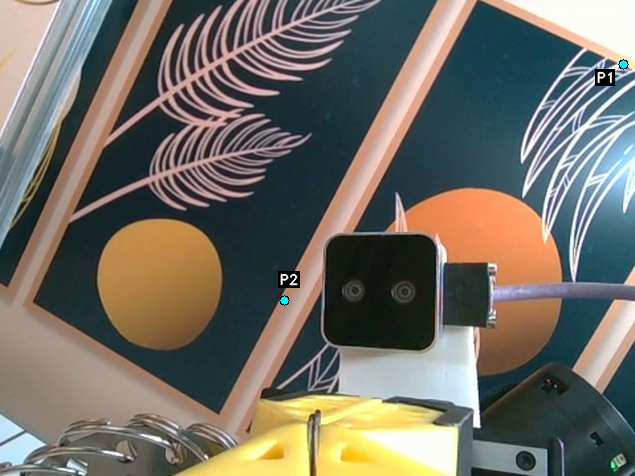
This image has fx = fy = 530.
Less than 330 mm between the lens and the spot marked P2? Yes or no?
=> No
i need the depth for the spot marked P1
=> Approx. 614 mm
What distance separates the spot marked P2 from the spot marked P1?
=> Approx. 484 mm
